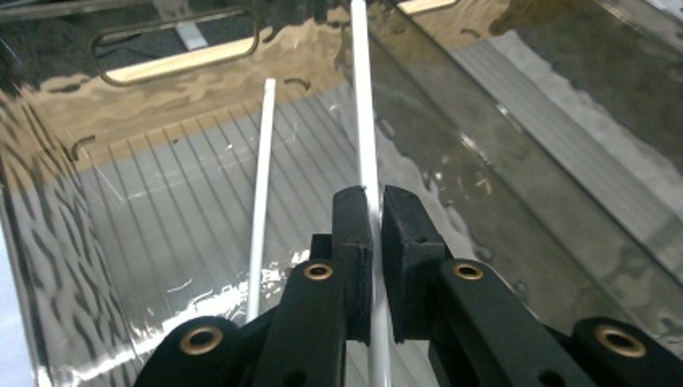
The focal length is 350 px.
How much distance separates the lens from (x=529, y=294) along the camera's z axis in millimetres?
146

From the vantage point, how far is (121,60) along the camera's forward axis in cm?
17.5

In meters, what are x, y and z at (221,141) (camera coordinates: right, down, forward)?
(-0.073, -0.032, 0.211)

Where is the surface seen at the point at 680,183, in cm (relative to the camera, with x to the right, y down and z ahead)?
(23.6, -0.7, 24.2)

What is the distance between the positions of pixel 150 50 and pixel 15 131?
74 mm

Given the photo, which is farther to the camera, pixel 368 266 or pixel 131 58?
pixel 131 58

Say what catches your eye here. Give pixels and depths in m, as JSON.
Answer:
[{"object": "ribbed bin floor", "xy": [163, 234], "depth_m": 0.178}]

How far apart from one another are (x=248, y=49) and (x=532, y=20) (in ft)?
0.810

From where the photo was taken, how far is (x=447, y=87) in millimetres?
176

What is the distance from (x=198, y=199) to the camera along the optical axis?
0.625 ft

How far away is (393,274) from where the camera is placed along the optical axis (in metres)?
0.084

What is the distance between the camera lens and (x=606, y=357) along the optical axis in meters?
0.052

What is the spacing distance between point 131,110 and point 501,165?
0.661 ft

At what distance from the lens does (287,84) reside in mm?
241

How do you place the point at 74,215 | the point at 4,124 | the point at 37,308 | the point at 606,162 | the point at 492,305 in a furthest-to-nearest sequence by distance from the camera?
the point at 606,162 > the point at 74,215 > the point at 4,124 > the point at 37,308 > the point at 492,305

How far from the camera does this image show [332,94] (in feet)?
0.804

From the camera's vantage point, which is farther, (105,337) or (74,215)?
(74,215)

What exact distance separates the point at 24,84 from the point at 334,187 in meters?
0.156
